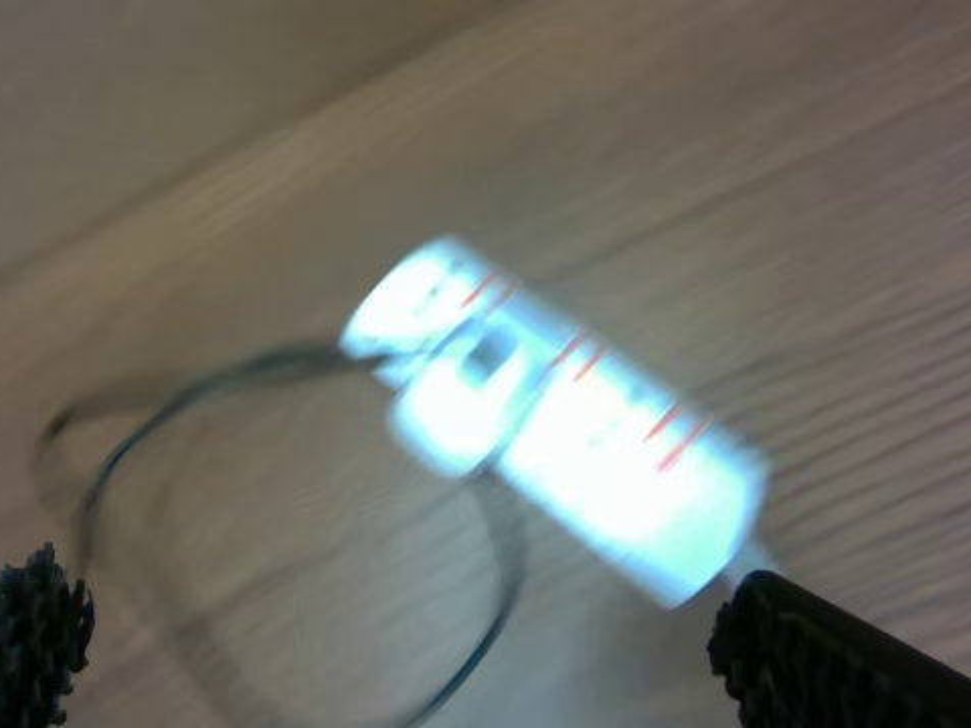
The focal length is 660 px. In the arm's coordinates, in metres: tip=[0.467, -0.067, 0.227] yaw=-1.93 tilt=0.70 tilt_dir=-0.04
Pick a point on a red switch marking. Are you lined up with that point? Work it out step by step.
Red switch marking: pixel (668, 464)
Spot straight below the gripper: (545, 541)
Offset right in the picture ~ 0.057 m
Offset up in the picture ~ 0.034 m
Picture right, in the arm's axes = (cos(yaw), sin(yaw)) = (cos(-1.93), sin(-1.93)) = (-0.352, -0.936)
Picture up, in the arm's axes = (-sin(yaw), cos(yaw)) = (0.936, -0.352)
Move = offset right * picture right + offset up * picture up = 0.057 * (-0.352, -0.936) + 0.034 * (0.936, -0.352) = (0.012, -0.065) m
Target = tip + move = (0.467, -0.067) + (0.012, -0.065) = (0.479, -0.132) m
Distance to move = sqrt(0.012**2 + (-0.065)**2) = 0.066 m
Lined up (within 0.02 m)? 0.066 >= 0.02, so no
